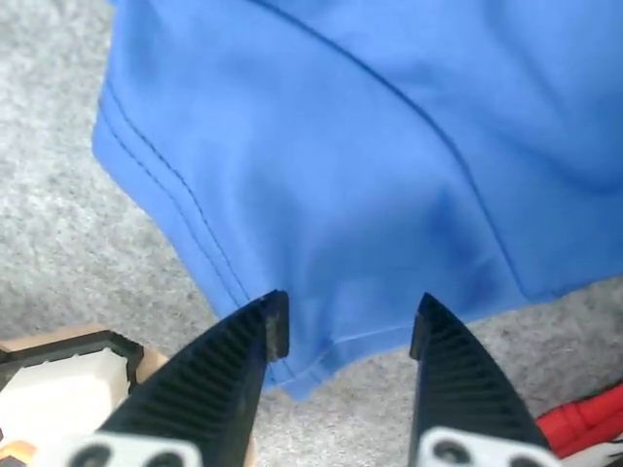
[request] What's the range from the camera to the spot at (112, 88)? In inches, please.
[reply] 5.0 inches
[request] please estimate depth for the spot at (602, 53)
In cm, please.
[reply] 11.2 centimeters
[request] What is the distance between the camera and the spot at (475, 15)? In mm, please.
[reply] 110 millimeters
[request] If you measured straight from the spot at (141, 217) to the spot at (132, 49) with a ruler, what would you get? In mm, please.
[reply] 53 millimeters
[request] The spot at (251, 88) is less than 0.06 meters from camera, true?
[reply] no
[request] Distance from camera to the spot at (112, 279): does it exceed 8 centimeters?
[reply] yes
